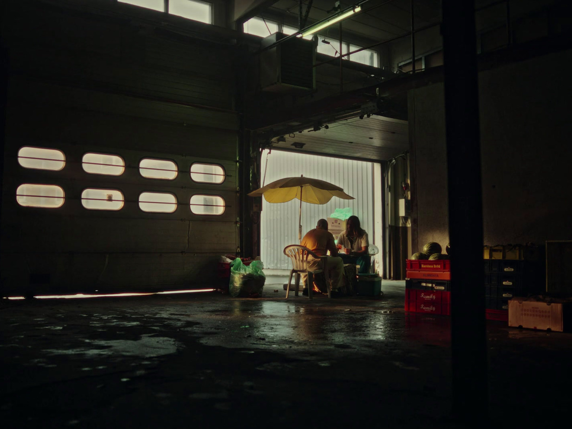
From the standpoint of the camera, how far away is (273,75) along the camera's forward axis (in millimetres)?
10881

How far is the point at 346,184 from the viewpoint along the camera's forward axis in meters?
16.6

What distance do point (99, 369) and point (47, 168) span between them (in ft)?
21.6

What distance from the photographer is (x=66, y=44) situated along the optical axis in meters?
9.61

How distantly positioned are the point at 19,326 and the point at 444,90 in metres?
5.56

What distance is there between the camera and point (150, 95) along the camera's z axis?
10496 mm

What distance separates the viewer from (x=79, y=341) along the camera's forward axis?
16.5ft

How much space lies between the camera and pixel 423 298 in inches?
318

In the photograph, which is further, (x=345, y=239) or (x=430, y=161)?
(x=345, y=239)

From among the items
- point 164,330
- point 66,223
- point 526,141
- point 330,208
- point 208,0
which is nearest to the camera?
point 164,330

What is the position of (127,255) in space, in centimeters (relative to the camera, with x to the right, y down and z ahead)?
(-322, 83, 1015)

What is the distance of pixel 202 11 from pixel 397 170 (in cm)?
806

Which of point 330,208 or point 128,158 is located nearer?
point 128,158

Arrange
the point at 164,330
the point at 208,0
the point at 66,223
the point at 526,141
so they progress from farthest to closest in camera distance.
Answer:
the point at 208,0 → the point at 66,223 → the point at 526,141 → the point at 164,330

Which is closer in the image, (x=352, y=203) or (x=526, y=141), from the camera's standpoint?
(x=526, y=141)

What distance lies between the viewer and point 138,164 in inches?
408

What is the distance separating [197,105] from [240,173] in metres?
1.87

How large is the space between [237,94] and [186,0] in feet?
7.87

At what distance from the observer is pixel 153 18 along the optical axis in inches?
414

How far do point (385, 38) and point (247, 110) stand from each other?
17.2ft

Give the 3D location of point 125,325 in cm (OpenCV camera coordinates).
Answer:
(-199, 138, 616)

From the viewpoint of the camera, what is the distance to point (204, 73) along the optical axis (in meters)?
11.3

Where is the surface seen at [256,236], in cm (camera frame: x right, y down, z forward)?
(-70, 53, 1213)
